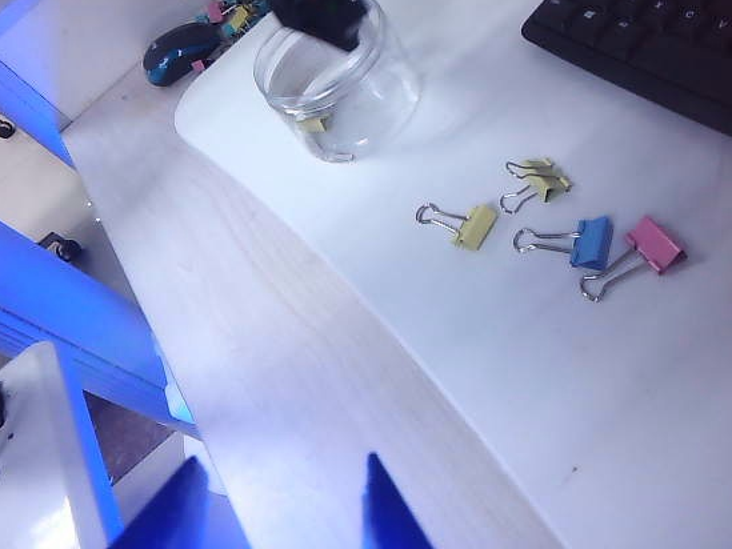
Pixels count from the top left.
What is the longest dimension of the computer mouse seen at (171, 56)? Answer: 9.7 cm
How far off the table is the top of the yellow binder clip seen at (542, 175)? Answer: 1.8 cm
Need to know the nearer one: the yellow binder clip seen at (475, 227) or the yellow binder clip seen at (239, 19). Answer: The yellow binder clip seen at (475, 227)
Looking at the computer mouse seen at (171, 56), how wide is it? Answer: 4.8 cm
